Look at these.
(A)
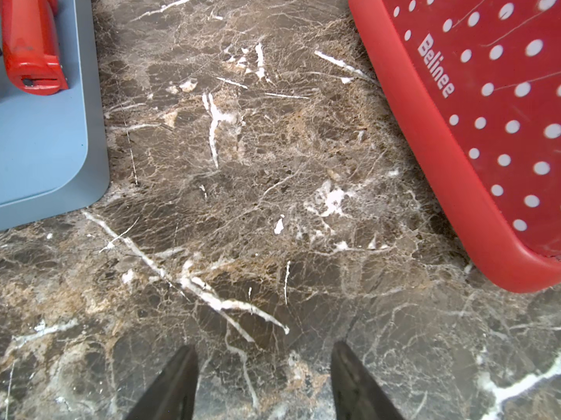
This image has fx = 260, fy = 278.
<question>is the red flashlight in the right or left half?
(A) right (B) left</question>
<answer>B</answer>
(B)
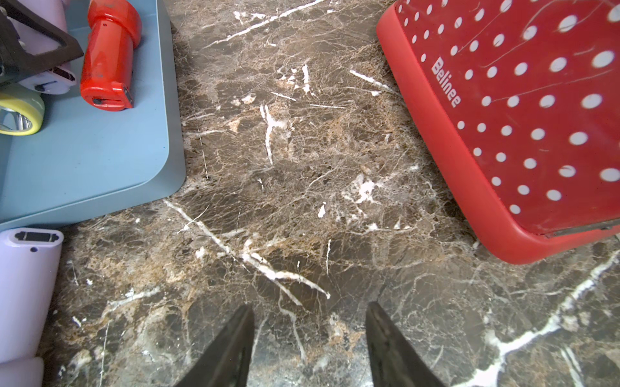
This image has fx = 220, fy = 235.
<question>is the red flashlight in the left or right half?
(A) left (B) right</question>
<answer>A</answer>
